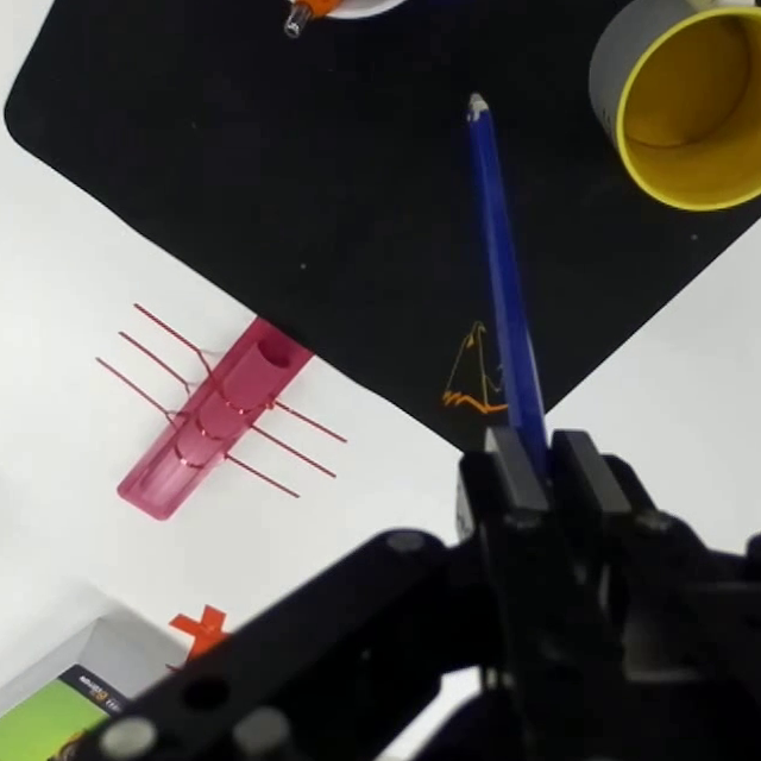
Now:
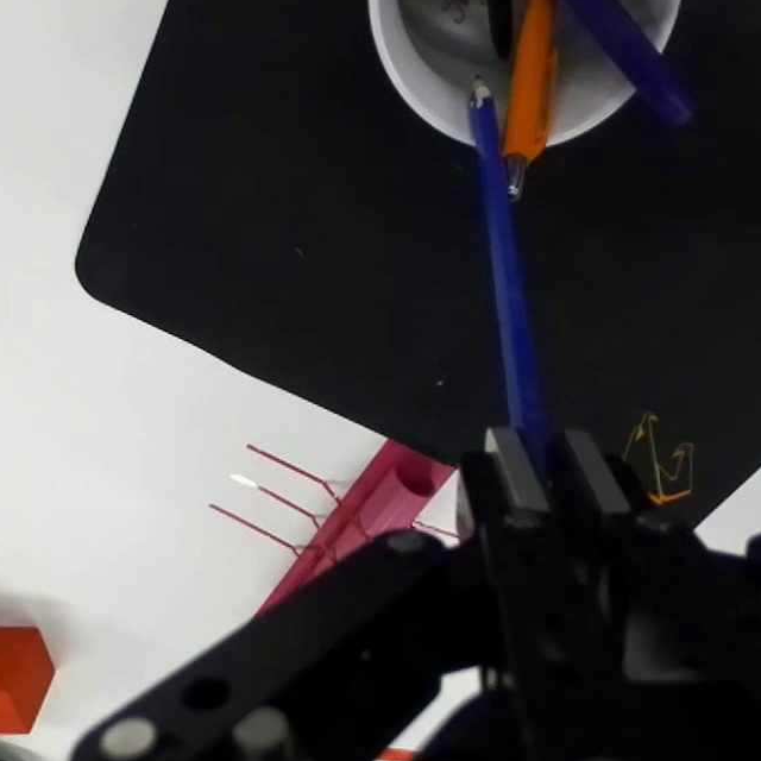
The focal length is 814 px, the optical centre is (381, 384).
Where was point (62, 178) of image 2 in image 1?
[2, 29]
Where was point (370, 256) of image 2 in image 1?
[254, 140]
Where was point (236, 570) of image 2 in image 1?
[113, 426]
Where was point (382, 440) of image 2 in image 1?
[252, 317]
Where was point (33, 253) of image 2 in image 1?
out of view
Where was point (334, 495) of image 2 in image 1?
[207, 365]
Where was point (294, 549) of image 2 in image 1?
[167, 414]
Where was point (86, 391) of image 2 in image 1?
[0, 231]
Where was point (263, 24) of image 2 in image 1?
out of view
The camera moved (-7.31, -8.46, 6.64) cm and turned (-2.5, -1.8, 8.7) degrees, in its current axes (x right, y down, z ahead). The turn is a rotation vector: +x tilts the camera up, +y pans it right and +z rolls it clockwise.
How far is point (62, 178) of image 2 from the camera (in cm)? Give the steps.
Same point in image 1: (2, 29)
Lens distortion: small
Corrected for the turn = (2, 29) rotated by (2.5, 1.8, -8.7) degrees = (-26, 52)
Shift in y = 52 - 178 = -126 px
Pixels from centre = 52 - 384 = -332 px
Depth = (focal length × move down - pixels from centre × move ahead) / shift = (814 × (-8.46) - (-332) × 6.64) / (-126) = (-6886.44 - (-2204.48)) / (-126) = -4681.96 / (-126) = 37.2 cm
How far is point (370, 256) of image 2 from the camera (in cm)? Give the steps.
Same point in image 1: (254, 140)
Lens distortion: small
Corrected for the turn = (254, 140) rotated by (2.5, 1.8, -8.7) degrees = (240, 123)
Shift in y = 123 - 256 = -133 px
Pixels from centre = 123 - 384 = -261 px
Depth = (focal length × move down - pixels from centre × move ahead) / shift = (814 × (-8.46) - (-261) × 6.64) / (-133) = (-6886.44 - (-1733.04)) / (-133) = -5153.4 / (-133) = 38.7 cm
